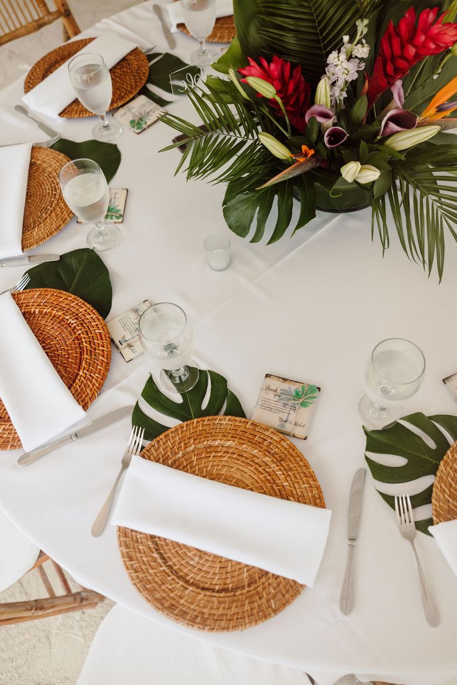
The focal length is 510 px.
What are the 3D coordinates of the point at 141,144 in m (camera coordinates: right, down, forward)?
(-0.21, -0.47, 1.20)

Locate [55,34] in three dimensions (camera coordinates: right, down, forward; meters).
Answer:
(-1.05, -1.87, 3.08)

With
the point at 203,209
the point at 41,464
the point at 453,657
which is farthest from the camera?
the point at 203,209

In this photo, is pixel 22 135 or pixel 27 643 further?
pixel 27 643

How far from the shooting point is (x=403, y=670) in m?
0.64

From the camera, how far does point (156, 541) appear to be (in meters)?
0.74

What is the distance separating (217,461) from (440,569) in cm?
35

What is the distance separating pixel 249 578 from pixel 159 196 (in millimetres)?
790

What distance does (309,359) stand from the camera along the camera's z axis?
89 cm

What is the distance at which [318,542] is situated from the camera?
0.71 meters

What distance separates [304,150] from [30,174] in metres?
0.67

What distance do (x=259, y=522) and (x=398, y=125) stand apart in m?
0.65

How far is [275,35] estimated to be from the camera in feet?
2.78

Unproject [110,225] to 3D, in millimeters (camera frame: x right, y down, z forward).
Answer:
(-253, -250, 1087)

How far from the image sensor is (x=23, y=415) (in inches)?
33.5

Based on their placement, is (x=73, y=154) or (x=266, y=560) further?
(x=73, y=154)

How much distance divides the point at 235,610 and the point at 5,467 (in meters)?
0.43

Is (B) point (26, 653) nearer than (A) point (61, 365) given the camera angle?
No

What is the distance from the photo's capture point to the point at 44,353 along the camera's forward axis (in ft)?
2.97

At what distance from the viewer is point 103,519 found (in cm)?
77

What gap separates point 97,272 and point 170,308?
0.79 feet

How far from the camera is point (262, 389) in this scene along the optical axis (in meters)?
0.86

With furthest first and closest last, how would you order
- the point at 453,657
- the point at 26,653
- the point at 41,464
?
the point at 26,653, the point at 41,464, the point at 453,657
